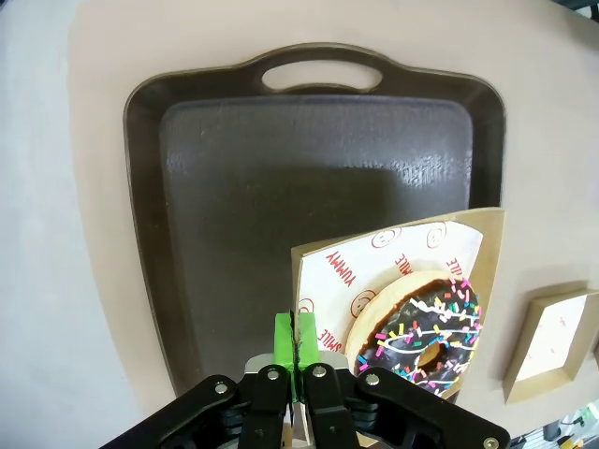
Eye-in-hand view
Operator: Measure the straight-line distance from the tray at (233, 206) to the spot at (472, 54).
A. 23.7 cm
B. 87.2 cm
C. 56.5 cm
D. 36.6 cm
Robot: A
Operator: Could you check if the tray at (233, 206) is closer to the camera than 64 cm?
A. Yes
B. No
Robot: A
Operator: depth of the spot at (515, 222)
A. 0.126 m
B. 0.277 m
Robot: B
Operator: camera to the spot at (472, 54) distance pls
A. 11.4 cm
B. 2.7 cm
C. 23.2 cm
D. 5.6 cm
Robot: C
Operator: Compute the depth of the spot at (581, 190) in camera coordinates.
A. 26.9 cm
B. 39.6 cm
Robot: A
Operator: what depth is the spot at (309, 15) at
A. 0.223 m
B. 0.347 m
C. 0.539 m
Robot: A
